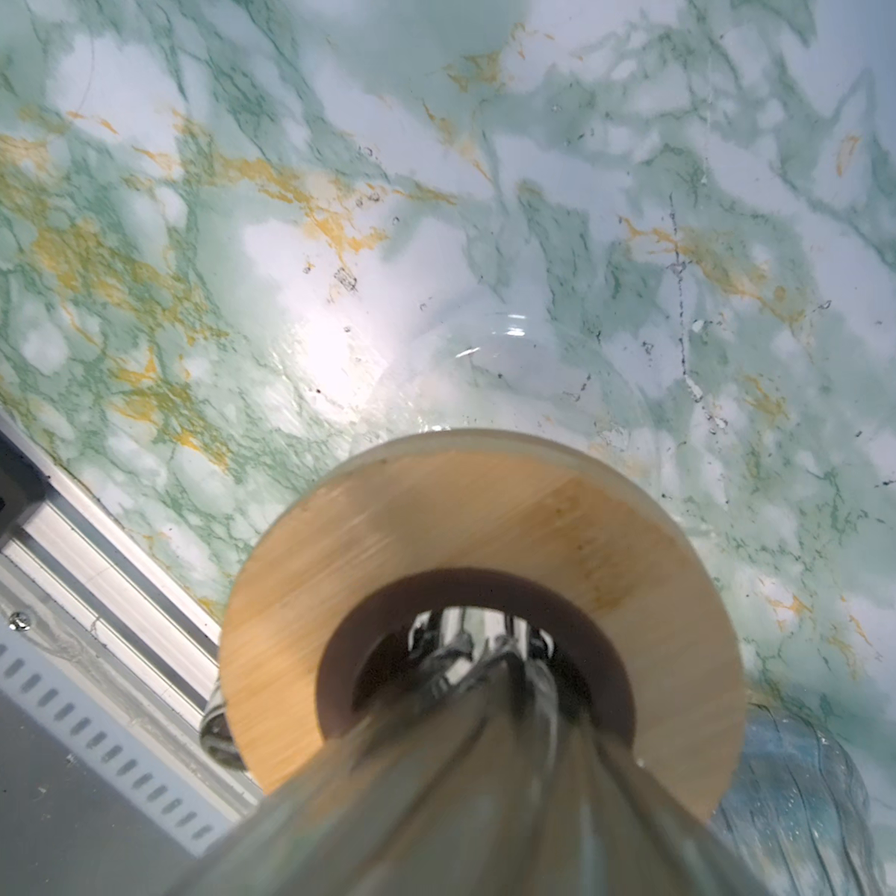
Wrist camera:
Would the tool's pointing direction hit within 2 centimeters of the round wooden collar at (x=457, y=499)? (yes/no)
no
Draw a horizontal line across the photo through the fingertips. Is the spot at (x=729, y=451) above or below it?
above
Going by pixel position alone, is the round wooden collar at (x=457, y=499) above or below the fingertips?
above
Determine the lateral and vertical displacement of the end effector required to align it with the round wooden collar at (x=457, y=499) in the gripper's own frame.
0.6 centimeters to the left, 4.2 centimeters up
